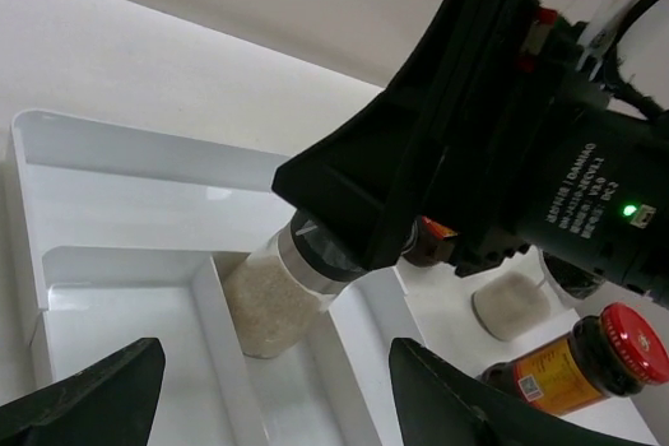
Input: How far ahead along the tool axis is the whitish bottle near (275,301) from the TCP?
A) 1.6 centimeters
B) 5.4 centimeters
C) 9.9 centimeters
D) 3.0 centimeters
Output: C
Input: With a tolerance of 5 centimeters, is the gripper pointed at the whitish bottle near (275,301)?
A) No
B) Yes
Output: A
